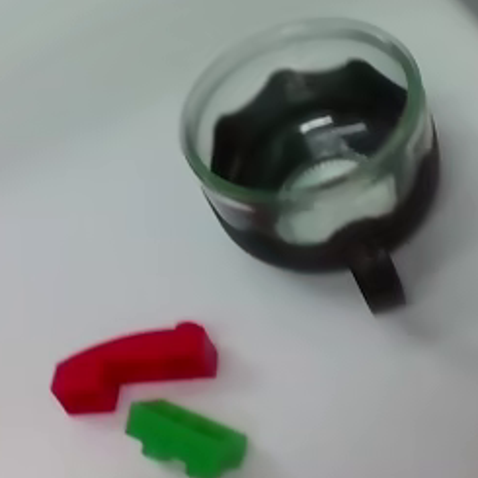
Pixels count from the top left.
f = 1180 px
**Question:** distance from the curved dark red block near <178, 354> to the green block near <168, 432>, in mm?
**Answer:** 25

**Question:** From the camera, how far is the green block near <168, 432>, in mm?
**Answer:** 332

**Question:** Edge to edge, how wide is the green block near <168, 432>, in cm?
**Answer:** 1.5

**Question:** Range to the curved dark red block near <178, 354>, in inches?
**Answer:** 13.8

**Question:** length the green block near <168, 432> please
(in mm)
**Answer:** 34

